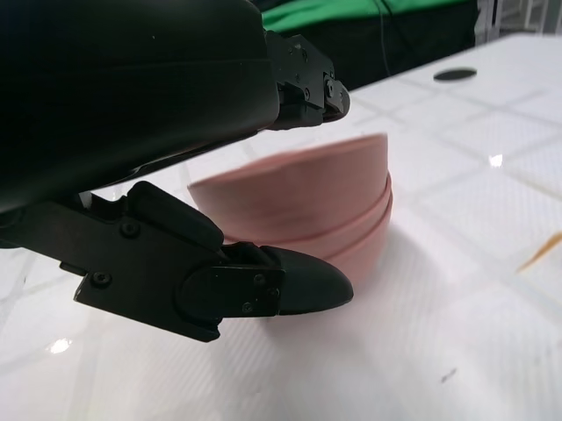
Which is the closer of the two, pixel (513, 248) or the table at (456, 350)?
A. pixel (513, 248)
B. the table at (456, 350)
B.
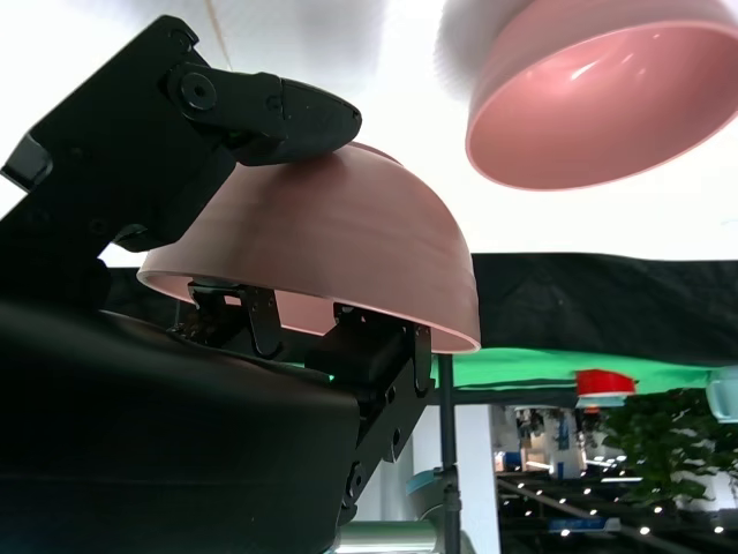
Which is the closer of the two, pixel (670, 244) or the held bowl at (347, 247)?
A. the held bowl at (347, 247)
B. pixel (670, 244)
A.
